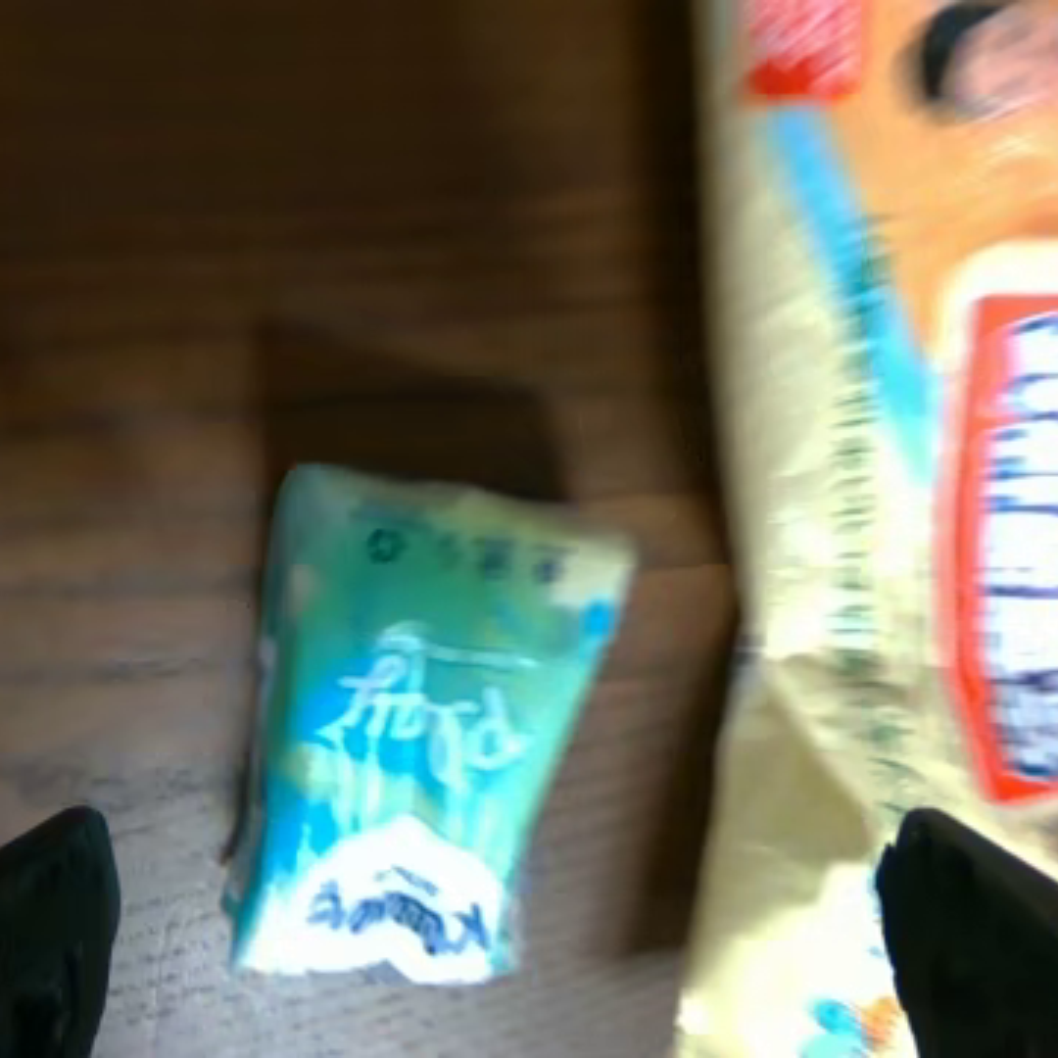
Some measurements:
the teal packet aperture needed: 0.043 metres
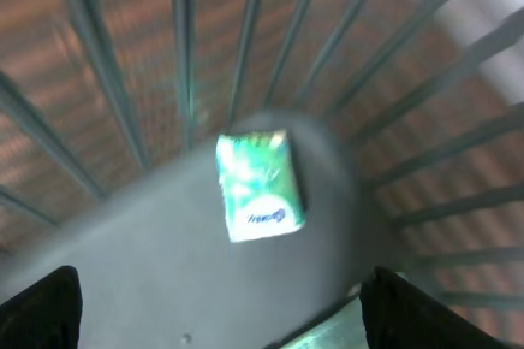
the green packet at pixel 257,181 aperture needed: 0.056 metres
